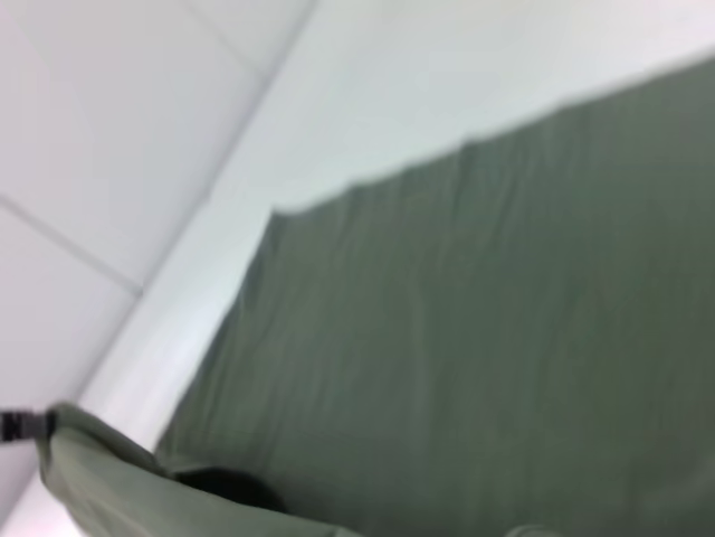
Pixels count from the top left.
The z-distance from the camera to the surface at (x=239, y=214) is 86.9 centimetres.
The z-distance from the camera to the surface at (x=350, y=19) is 98.6 centimetres.
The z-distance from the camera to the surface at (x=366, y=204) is 61.3 centimetres.
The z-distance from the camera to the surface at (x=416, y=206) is 54.9 centimetres.
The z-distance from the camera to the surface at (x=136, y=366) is 82.0 centimetres.
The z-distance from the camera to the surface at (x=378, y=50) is 82.1 centimetres.
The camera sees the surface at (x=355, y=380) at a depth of 47.8 centimetres.
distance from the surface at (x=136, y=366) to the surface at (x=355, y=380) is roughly 43.5 centimetres
